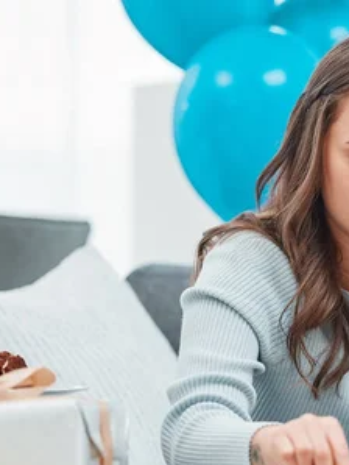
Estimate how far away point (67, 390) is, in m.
2.23
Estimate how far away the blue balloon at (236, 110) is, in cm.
371.1
